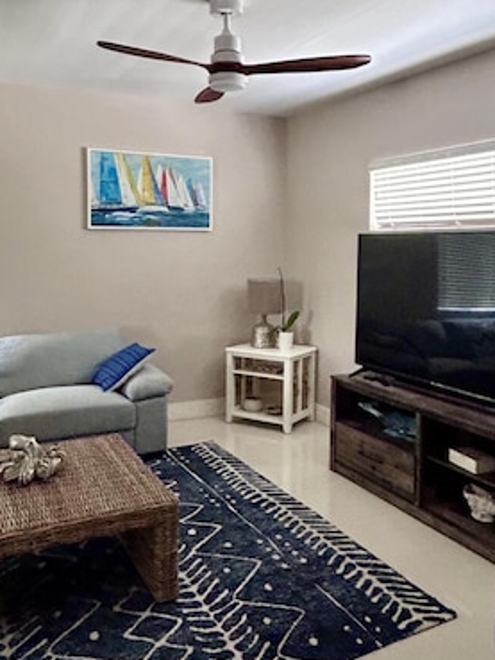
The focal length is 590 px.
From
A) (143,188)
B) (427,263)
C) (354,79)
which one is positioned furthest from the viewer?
(143,188)

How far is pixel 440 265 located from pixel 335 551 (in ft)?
5.11

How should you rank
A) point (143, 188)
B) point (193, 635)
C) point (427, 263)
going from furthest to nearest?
point (143, 188), point (427, 263), point (193, 635)

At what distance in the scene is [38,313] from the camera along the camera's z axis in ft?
14.8

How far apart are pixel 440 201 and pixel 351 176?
3.00 feet

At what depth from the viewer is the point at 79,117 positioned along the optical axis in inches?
172

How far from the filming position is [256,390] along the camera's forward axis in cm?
512

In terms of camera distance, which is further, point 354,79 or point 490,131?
point 354,79

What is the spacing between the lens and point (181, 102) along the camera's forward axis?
4.60 meters

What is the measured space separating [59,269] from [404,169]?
263 cm

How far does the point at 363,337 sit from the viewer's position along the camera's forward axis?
3.78 metres

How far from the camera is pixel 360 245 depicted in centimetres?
372

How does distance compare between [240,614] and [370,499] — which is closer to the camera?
[240,614]

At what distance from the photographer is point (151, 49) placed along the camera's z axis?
3.35 metres

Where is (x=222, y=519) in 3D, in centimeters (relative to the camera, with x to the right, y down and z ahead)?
(-12, 96, 317)

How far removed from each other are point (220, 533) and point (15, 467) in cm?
103

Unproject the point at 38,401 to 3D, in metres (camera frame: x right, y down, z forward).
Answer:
(-1.29, 0.42, 3.81)

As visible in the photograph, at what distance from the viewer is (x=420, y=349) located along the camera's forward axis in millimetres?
3339

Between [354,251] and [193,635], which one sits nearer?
[193,635]

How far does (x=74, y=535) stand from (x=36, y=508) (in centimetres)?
21

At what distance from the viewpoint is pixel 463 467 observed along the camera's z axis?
9.40 feet

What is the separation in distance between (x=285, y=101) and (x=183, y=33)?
1.51 meters

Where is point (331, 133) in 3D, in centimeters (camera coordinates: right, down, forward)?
(68, -158, 454)
